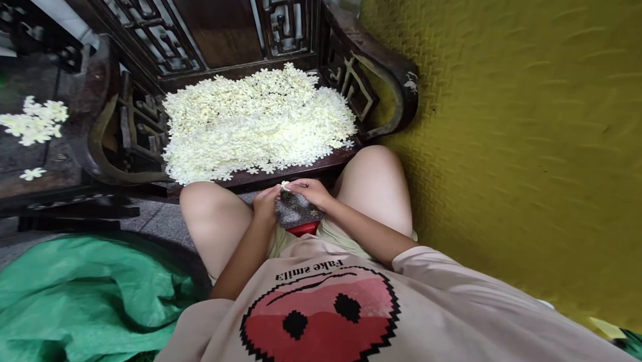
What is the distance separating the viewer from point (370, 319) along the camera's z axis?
19.9cm

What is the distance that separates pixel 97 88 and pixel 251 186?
62.4cm

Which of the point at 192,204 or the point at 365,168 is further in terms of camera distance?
the point at 365,168

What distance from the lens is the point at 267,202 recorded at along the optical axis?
1.383 feet

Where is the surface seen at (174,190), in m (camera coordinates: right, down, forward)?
(-0.408, 0.035, 0.516)

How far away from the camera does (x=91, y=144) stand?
29.7cm

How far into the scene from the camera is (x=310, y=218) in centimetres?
84.6

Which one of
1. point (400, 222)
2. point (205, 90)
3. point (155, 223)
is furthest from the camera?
point (155, 223)

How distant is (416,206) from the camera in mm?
533

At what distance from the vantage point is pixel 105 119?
0.336 m

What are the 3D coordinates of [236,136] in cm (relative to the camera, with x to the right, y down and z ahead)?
(-20.9, -14.5, 47.5)

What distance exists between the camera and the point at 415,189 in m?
0.511

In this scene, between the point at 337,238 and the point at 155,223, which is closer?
the point at 337,238

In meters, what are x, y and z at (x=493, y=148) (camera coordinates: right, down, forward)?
(0.224, -0.056, 0.297)

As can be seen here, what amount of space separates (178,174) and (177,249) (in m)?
0.523

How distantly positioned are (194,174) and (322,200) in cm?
35.6

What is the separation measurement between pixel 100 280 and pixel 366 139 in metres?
0.877

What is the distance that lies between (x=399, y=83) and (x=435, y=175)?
23.6 cm

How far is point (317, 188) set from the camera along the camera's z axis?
442mm

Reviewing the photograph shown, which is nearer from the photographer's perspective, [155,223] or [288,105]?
[288,105]

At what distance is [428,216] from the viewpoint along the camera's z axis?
48.7 centimetres

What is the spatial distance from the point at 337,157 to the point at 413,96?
10.69 inches

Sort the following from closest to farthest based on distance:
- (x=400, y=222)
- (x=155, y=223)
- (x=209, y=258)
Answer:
(x=209, y=258) < (x=400, y=222) < (x=155, y=223)
